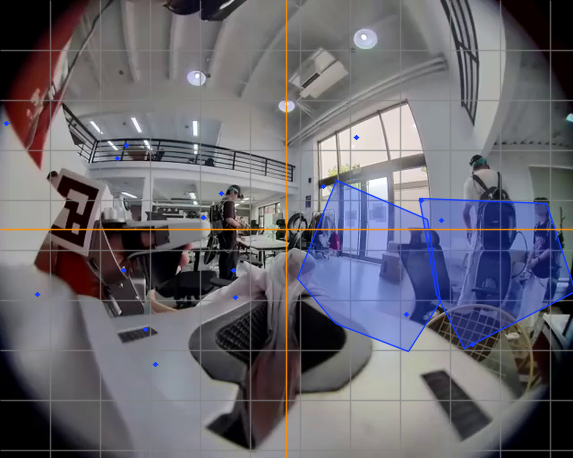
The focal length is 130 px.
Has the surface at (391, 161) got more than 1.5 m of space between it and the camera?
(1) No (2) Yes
2
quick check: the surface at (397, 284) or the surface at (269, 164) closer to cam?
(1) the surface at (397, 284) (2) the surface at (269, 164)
1
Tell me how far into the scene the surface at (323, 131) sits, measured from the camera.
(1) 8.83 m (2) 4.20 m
2
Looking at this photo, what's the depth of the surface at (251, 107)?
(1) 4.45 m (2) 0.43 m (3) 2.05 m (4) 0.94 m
1
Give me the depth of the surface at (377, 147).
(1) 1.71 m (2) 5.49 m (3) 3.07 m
3
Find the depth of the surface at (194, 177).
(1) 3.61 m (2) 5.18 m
1
